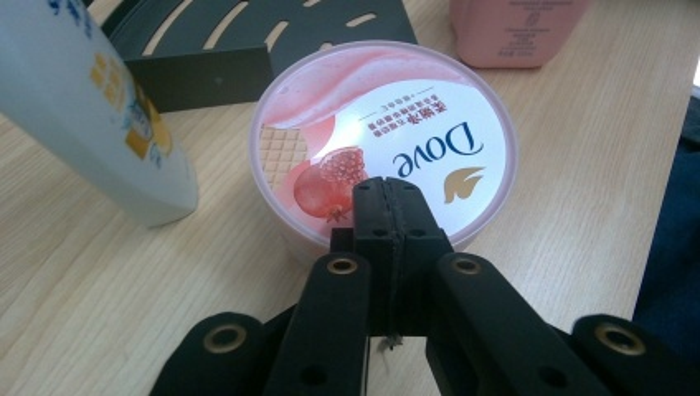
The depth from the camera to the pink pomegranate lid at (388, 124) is 136 mm.
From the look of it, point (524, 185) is 201 mm from the camera.
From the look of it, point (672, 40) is 258 mm from the camera.
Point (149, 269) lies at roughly 178 mm from the camera.
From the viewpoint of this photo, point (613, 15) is 271 mm away.
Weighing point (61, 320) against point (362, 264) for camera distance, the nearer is point (362, 264).
